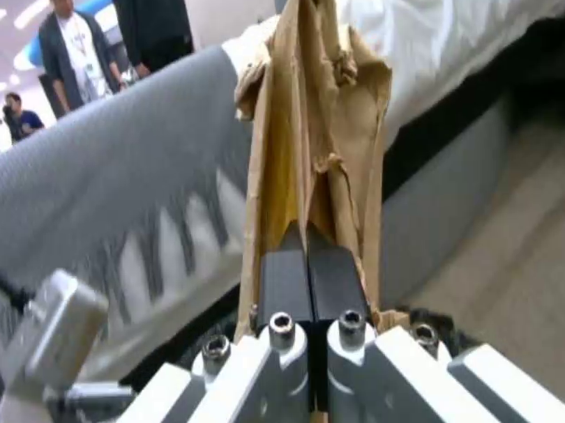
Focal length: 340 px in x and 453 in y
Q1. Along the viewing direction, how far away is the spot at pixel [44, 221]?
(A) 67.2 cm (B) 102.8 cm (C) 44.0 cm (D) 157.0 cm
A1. C

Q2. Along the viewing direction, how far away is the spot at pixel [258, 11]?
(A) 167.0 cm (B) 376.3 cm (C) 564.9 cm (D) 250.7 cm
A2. D

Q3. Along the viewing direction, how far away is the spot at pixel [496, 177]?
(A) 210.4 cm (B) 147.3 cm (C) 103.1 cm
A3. C

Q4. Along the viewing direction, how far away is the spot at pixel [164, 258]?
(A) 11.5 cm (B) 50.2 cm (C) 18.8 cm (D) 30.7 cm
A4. B

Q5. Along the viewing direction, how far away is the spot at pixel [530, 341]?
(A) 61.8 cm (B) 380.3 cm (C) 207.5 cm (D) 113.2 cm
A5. A

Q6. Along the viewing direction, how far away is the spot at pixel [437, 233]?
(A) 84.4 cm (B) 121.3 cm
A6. A

